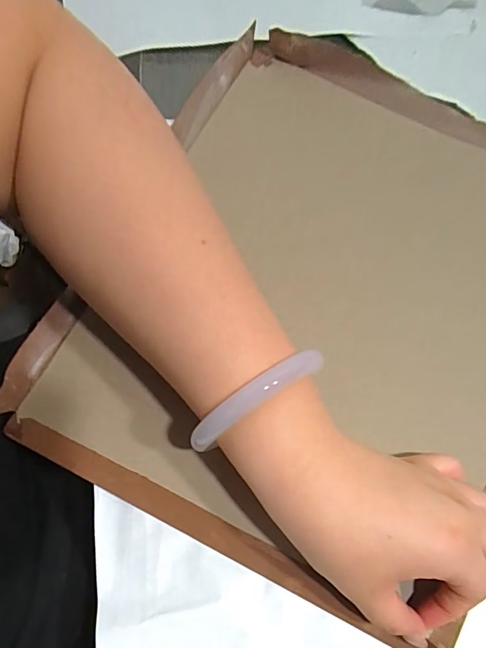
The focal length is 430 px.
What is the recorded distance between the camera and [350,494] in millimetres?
198

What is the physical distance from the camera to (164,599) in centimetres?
22.7

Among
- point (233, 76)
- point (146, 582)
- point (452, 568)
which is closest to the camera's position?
point (452, 568)

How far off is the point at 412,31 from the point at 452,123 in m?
0.107

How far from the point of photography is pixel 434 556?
186 mm

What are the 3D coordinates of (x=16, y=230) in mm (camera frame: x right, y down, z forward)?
(-371, -132, 758)

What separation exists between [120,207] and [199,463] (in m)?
0.150

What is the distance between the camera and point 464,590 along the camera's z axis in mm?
202

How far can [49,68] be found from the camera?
0.234m

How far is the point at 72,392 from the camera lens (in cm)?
28.3

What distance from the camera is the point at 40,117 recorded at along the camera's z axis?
0.746 feet

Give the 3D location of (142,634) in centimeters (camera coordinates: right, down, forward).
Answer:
(-6.0, 18.3, 21.5)

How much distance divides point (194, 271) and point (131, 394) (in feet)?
0.358

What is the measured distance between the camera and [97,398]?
281mm

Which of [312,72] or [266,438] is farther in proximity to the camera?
[312,72]

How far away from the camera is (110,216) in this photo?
8.72 inches

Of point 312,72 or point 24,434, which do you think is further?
point 312,72

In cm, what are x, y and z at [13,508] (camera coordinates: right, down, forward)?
(-15.2, 12.2, 25.8)

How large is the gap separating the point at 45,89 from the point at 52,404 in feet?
0.542

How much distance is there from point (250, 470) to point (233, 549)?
7.9 centimetres

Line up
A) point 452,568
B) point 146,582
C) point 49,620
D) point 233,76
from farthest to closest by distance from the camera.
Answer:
point 233,76
point 49,620
point 146,582
point 452,568

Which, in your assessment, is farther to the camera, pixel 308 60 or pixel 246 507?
pixel 308 60

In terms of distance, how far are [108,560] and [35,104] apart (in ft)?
0.789
